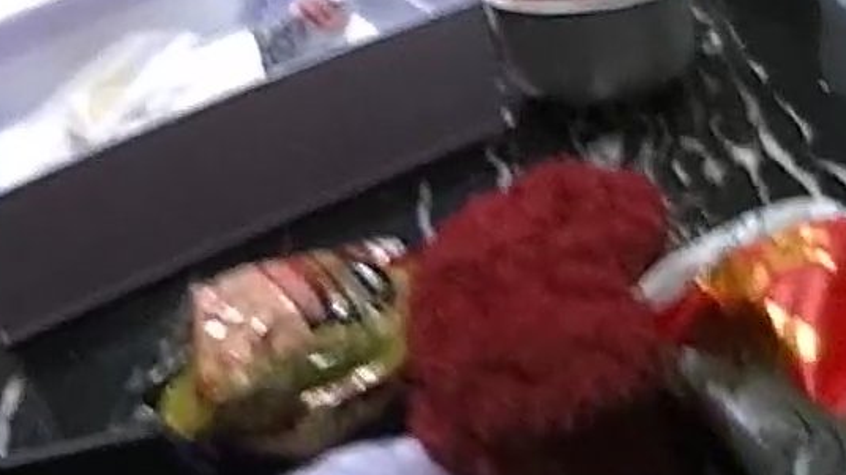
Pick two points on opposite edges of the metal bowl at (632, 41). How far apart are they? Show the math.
True span ≈ 7.8 cm
Edges: (499, 38), (695, 15)
Span in the image = √((695 - 499)² + (38 - 15)²) = 197 px
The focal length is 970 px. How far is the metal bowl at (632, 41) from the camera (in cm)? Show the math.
Distance from the camera = focal length · true span / span in the image = 970 · 7.8 / 197 = 38.4 cm
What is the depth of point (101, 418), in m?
0.292
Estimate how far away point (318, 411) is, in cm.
23.0
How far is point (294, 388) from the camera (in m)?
0.230
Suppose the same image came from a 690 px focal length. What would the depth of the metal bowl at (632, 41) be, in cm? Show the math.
Distance from the camera = focal length · true span / span in the image = 690 · 7.8 / 197 = 27.3 cm
